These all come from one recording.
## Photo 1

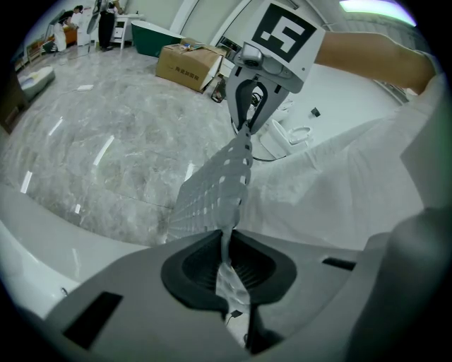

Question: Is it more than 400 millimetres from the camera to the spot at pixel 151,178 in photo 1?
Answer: Yes

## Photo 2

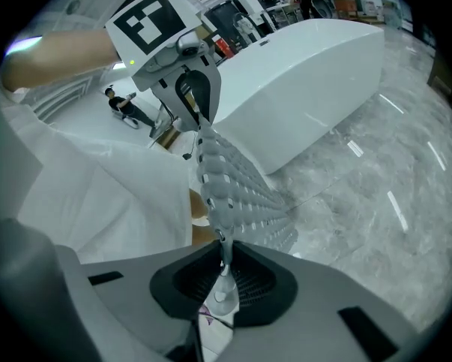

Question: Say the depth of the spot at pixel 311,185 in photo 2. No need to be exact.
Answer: Somewhere near 613 millimetres.

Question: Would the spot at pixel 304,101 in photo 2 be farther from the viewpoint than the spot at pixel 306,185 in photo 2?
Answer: No

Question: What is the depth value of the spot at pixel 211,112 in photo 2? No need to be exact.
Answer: It's about 165 millimetres away.

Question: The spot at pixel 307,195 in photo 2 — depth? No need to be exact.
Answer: The camera is 611 millimetres from the spot at pixel 307,195 in photo 2.

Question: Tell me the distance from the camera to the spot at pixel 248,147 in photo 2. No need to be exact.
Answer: Estimated at 539 millimetres.

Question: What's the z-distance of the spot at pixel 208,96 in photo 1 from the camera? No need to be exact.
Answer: That's 1491 millimetres.

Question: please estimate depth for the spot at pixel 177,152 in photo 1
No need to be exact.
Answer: The camera is 907 millimetres from the spot at pixel 177,152 in photo 1.

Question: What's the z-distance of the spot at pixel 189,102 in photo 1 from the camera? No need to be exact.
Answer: Maybe 1208 millimetres.

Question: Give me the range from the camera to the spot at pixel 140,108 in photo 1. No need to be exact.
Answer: 819 millimetres or so.

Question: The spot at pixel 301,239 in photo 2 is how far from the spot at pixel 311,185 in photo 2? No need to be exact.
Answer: Around 340 millimetres.

